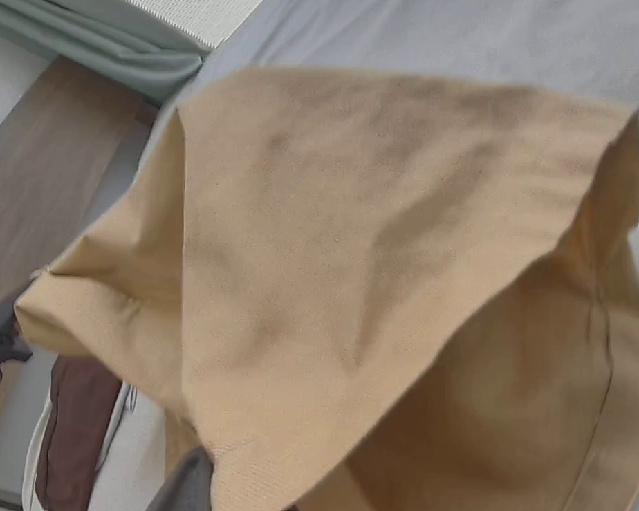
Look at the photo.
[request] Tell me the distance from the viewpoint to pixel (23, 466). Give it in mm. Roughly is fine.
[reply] 620 mm
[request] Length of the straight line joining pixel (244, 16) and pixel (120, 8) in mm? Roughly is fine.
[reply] 426 mm
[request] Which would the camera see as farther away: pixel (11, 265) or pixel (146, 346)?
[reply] pixel (11, 265)
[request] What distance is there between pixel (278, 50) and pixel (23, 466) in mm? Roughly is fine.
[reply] 1133 mm
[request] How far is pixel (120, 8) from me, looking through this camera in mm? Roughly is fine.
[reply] 925 mm
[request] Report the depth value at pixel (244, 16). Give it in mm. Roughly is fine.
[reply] 1091 mm
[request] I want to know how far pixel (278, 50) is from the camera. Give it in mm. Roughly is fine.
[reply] 587 mm
